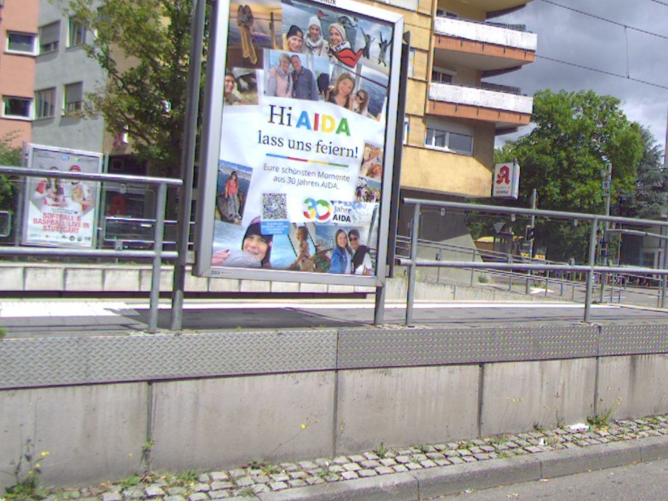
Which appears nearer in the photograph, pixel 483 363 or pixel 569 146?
pixel 483 363

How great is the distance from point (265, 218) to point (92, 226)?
10.9 m

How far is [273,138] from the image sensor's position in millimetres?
4561

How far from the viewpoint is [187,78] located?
4456 mm

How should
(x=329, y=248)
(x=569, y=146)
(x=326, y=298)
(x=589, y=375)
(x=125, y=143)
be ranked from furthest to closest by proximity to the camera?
(x=569, y=146) > (x=125, y=143) > (x=326, y=298) > (x=589, y=375) > (x=329, y=248)

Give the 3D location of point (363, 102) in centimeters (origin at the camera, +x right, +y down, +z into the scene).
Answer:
(21, -98, 486)

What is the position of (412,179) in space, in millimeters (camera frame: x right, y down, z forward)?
(3406, -2959, 30151)

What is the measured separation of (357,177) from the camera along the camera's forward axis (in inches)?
192

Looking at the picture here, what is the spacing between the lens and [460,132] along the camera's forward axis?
32.7m

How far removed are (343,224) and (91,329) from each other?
1698 mm

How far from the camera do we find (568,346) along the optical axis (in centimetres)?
559

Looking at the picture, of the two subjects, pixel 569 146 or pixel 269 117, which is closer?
pixel 269 117

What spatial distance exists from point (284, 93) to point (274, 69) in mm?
162

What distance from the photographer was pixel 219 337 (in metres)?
4.40

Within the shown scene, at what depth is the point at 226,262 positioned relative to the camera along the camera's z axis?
4516 millimetres

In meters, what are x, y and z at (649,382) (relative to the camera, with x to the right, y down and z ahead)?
(2.84, 1.15, 6.02)

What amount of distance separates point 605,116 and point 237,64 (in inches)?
1470

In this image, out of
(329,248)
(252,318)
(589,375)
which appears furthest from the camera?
(589,375)

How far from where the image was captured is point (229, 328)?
451 centimetres

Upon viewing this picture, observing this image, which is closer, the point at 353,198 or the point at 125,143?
the point at 353,198

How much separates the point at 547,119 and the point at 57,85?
25331mm

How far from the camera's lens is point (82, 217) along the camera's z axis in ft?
47.9

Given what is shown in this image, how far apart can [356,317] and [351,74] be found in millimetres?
1752
